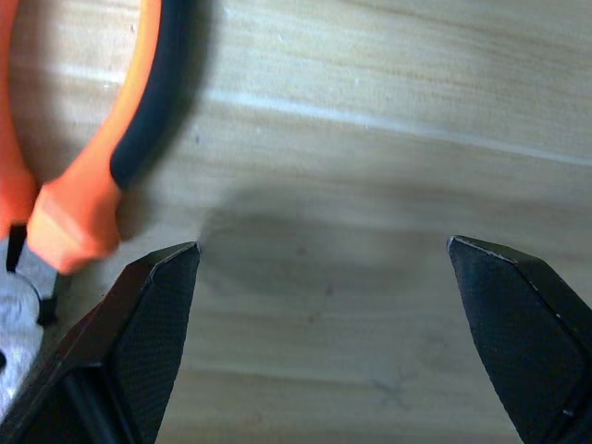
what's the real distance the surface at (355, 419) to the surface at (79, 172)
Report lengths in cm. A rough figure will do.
around 11 cm
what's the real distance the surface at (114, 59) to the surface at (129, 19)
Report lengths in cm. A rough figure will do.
around 1 cm
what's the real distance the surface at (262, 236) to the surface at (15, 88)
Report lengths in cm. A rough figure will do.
around 8 cm
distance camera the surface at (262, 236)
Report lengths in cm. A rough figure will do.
around 11 cm
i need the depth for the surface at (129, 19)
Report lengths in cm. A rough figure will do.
around 10 cm
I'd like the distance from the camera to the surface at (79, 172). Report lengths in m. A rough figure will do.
around 0.09 m
